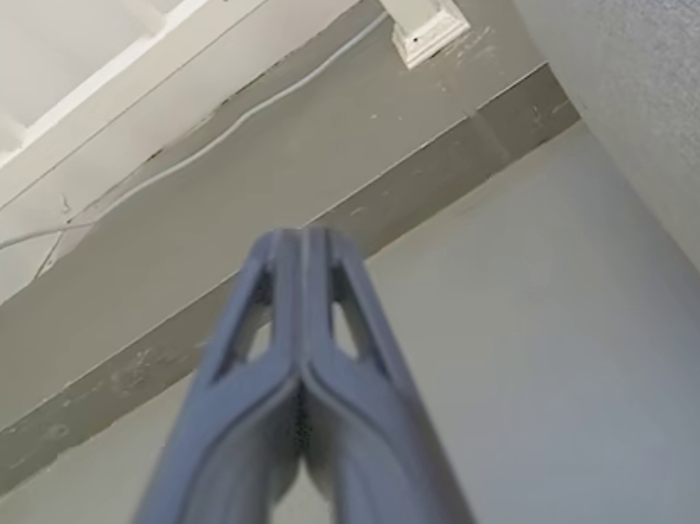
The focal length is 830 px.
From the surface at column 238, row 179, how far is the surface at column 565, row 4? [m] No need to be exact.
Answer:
0.57 m
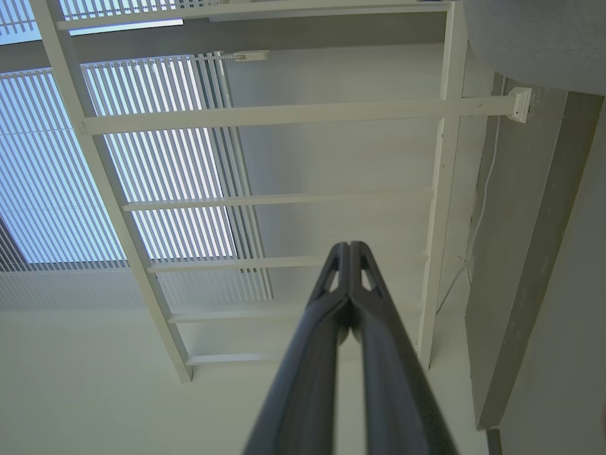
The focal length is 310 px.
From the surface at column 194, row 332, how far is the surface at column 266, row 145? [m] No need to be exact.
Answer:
0.72 m
